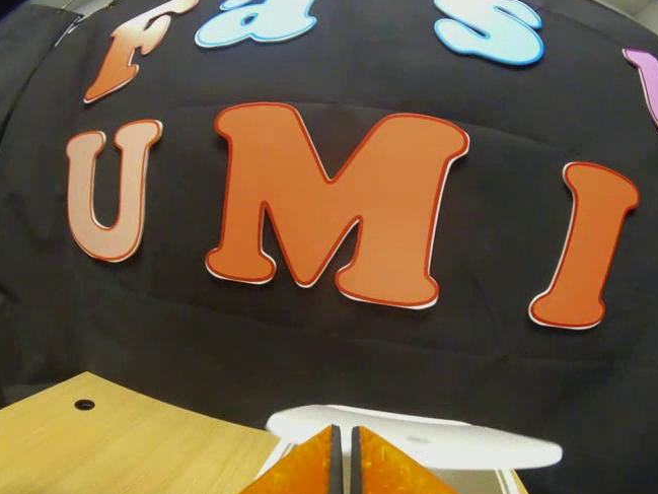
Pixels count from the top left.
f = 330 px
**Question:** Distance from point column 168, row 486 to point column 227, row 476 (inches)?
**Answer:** 4.7

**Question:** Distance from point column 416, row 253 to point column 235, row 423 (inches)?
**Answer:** 22.6

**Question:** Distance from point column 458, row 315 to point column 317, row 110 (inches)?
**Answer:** 15.4

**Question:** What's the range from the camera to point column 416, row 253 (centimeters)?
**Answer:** 42.7

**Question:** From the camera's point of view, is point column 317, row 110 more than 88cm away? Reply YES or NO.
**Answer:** NO

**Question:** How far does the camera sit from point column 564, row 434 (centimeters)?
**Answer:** 43.0

